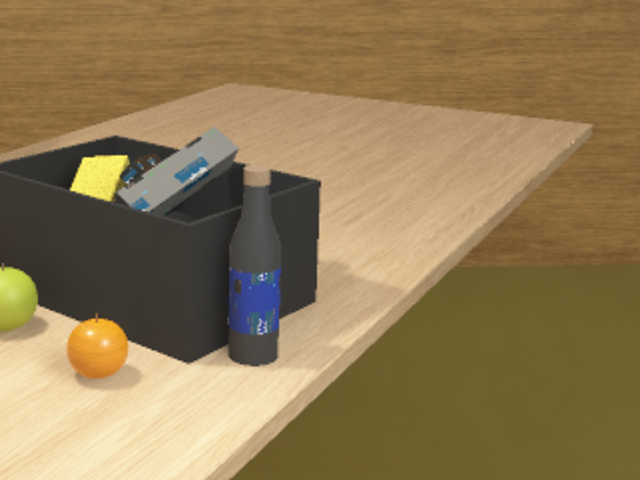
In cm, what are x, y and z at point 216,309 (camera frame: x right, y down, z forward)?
(-12.4, 8.3, 126.8)

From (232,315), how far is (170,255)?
0.10m

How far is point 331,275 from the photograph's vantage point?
1.55 m

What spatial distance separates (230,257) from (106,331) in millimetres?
166

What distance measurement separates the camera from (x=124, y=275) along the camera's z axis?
1.27m

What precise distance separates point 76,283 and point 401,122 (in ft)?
4.46

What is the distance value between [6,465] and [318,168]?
119.8 centimetres

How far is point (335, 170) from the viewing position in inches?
82.98

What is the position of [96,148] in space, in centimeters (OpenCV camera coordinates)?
(-33.3, -13.6, 155.8)

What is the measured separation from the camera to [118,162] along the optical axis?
1.47 meters

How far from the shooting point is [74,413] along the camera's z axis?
1.12m

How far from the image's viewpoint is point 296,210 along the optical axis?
1.36 metres

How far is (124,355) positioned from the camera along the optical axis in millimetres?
1187

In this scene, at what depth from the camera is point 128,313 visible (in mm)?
1286

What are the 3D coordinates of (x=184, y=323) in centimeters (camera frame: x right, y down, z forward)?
(-15.8, 9.8, 123.4)

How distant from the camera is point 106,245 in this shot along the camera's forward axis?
128.0 centimetres
